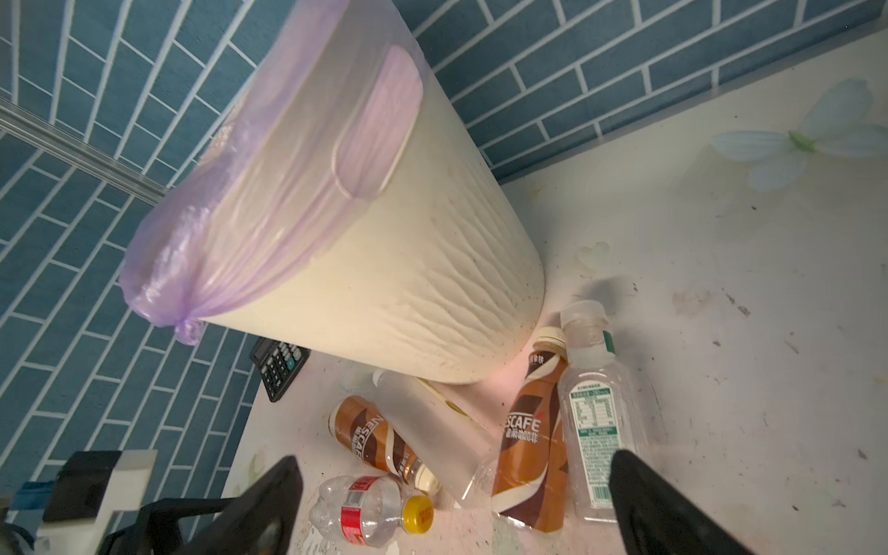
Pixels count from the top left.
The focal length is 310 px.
Prompt: Q: how far are the fingertips from the yellow cap at column 417, row 507 (meters)?
Response: 0.271 m

